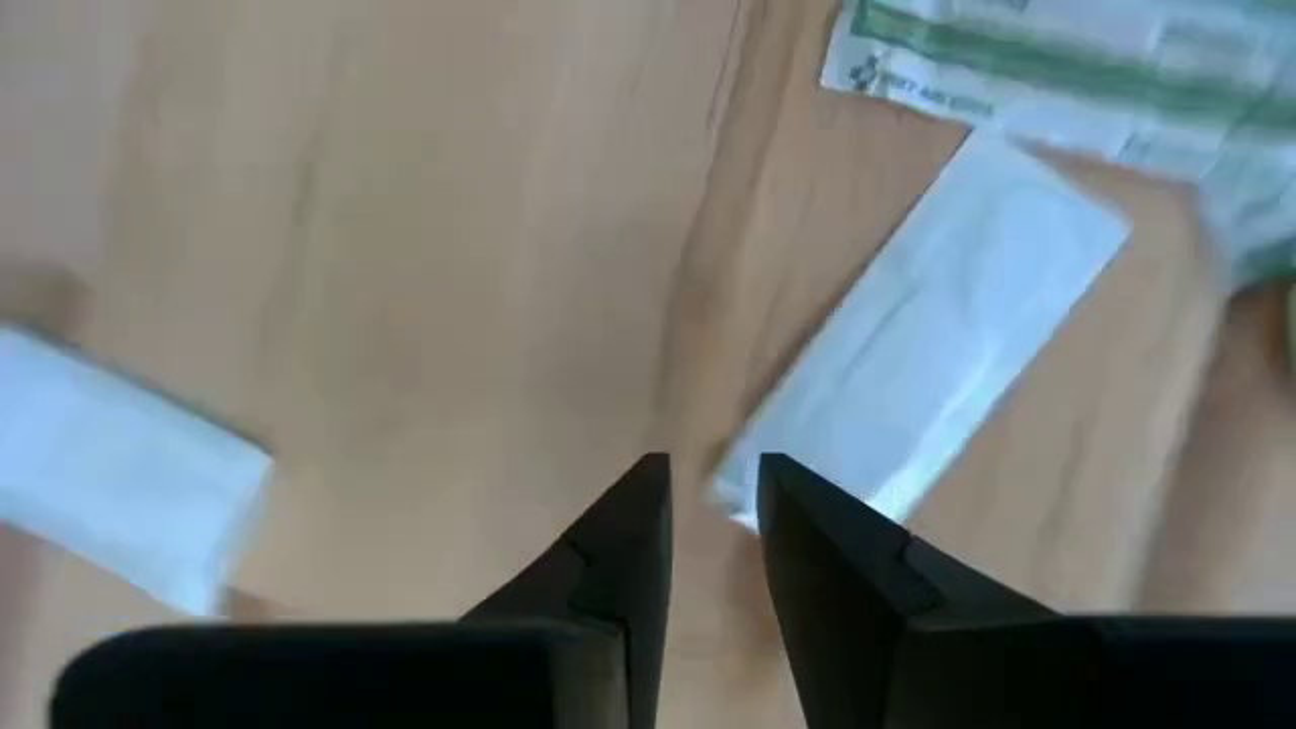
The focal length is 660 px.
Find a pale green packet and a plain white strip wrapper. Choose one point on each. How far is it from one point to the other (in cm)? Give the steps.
Pale green packet: pixel (1141, 82), depth ≈ 11.9 cm
Plain white strip wrapper: pixel (997, 254), depth ≈ 12.4 cm
Offset in the image plane ≈ 4.0 cm
Depth offset = 12.4 - 11.9 = 0.5 cm
Distance = √(offset in the image plane² + depth offset²) = √(4.0² + 0.5²) = 4.0 cm
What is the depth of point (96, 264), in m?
0.139
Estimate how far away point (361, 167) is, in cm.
13.3
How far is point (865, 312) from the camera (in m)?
0.126
